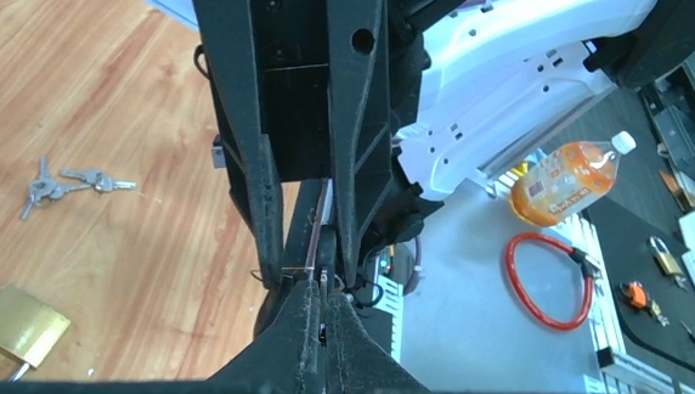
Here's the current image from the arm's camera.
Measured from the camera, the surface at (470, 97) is 49 cm away.
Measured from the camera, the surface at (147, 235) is 51 cm away.
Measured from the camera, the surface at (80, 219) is 48 cm away.
